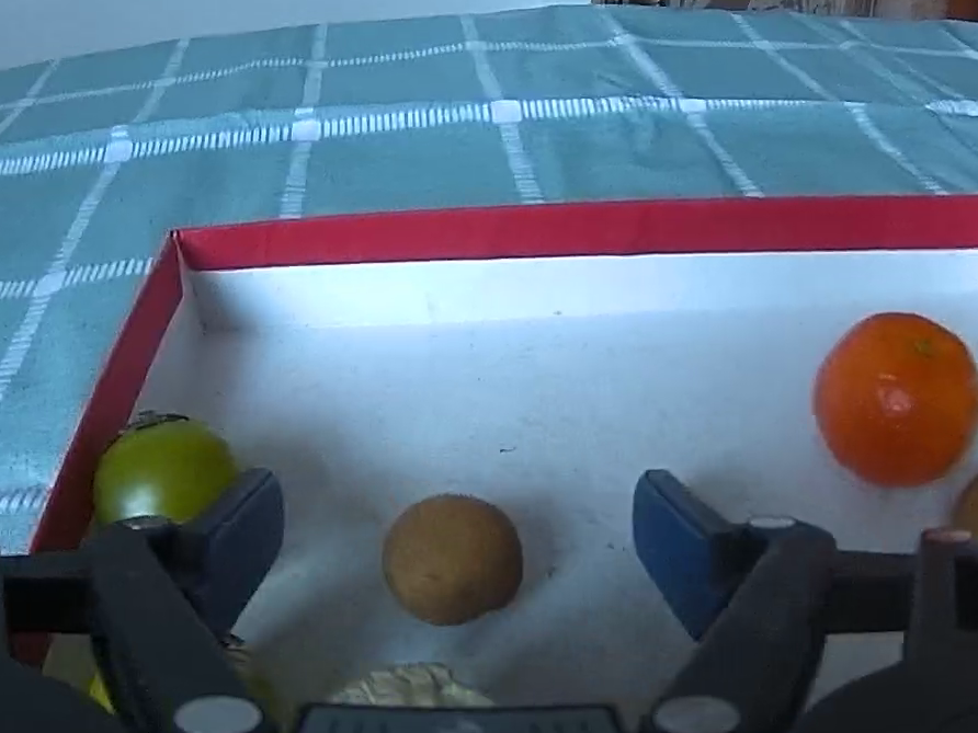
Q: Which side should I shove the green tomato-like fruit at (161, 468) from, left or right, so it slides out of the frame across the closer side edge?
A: Right
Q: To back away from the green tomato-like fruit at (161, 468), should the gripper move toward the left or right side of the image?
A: Right
